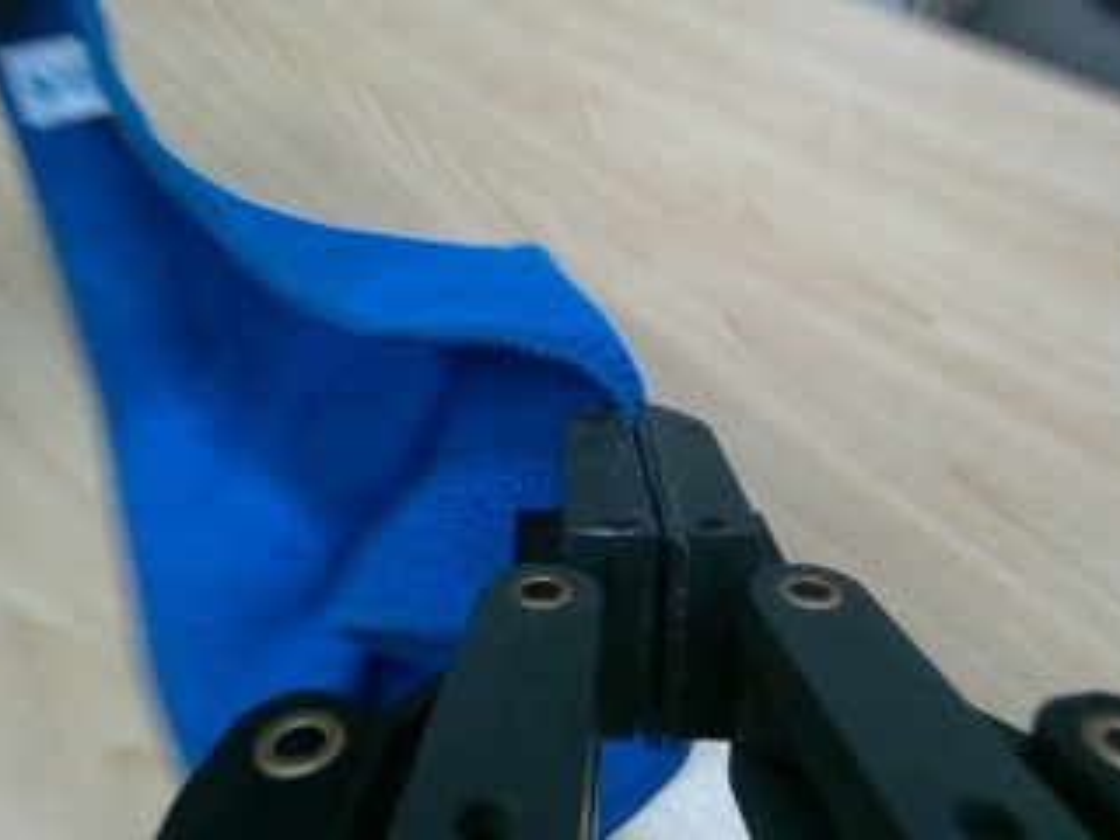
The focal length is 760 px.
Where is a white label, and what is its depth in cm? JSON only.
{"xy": [54, 85], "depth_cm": 20.5}
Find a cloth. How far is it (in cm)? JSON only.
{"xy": [295, 456], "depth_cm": 23.3}
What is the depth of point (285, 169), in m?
0.33
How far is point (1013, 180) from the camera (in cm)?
32.3
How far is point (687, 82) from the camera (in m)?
0.36
